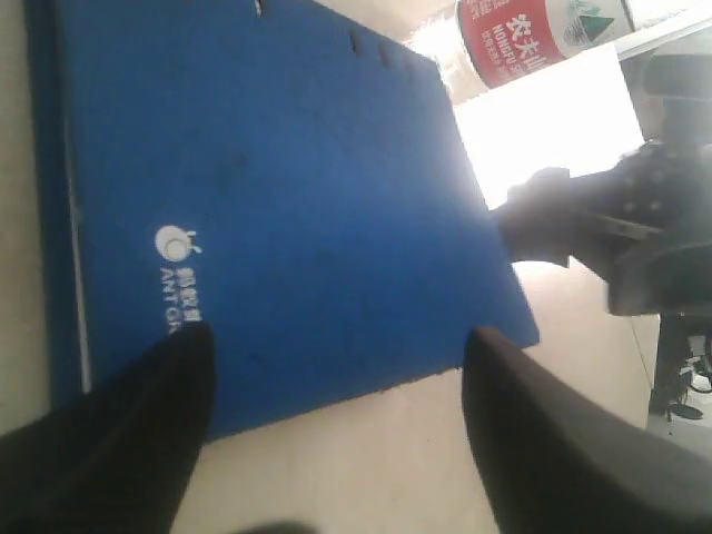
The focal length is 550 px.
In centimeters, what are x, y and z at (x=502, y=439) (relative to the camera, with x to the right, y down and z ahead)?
(2.7, 3.6, 10.0)

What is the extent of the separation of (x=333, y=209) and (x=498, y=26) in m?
0.214

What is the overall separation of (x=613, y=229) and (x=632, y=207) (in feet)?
0.046

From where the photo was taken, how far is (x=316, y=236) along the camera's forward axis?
171 millimetres

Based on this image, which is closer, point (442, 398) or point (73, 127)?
point (73, 127)

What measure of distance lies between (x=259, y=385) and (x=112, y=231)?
2.01 inches

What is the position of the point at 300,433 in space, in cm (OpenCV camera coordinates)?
(-1.9, 6.9, 19.9)

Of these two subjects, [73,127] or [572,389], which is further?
[73,127]

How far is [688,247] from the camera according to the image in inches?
9.54

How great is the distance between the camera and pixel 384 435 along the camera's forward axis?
0.780ft

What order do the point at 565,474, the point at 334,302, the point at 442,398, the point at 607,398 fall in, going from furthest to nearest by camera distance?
the point at 607,398
the point at 442,398
the point at 334,302
the point at 565,474

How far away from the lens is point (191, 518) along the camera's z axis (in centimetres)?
15.7

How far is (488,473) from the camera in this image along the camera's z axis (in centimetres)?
10.6

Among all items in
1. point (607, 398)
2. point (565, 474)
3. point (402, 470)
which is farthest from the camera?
point (607, 398)

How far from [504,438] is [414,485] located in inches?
6.48

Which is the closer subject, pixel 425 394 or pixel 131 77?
pixel 131 77

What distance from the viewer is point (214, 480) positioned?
6.53 inches

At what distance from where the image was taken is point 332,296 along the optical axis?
6.54 inches

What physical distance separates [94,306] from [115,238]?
0.055 ft

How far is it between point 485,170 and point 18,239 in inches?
13.74

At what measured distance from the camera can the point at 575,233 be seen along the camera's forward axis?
0.963 feet

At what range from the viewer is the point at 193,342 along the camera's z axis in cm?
10.3

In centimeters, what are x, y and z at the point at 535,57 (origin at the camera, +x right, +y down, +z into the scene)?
(11.1, -11.3, 33.8)
